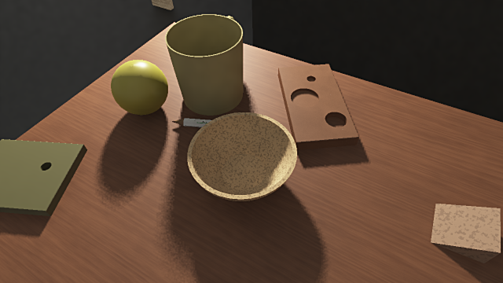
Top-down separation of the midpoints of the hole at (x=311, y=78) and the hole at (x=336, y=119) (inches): 3.1
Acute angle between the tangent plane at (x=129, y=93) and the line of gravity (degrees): 28
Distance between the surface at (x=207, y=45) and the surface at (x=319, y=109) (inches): 6.7
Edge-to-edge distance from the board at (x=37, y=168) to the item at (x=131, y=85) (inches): 2.4
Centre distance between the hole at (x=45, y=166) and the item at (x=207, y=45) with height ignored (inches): 8.3
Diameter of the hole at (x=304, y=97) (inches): 1.4
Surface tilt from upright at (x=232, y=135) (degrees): 40
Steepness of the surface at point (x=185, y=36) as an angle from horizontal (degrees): 88
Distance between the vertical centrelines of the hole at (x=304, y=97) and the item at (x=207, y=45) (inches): 4.8
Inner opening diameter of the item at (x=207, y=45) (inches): 3.4
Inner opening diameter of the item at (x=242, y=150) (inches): 3.9
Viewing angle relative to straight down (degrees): 40
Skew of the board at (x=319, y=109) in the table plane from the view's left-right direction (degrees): 85
